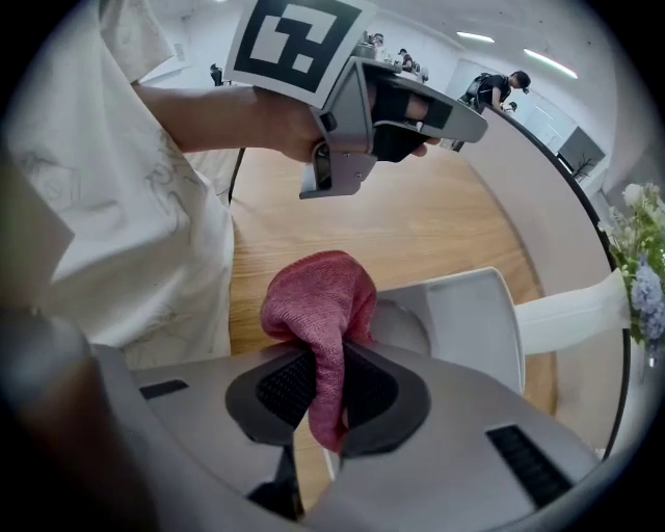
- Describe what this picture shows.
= A gripper holds a reddish-pink cloth over a wooden table with a white tray-like item, while a person in light clothing holds another gripper device bearing a black-and-white marker.
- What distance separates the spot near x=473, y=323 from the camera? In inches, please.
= 5.1
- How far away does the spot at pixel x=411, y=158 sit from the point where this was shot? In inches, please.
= 15.1
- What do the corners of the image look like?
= The corners are dark, as the wide fisheye view leaves a black rounded border.
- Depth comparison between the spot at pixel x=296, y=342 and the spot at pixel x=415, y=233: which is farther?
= spot at pixel x=415, y=233
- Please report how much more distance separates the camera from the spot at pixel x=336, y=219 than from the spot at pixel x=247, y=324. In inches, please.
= 3.1
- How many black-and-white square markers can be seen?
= Just one
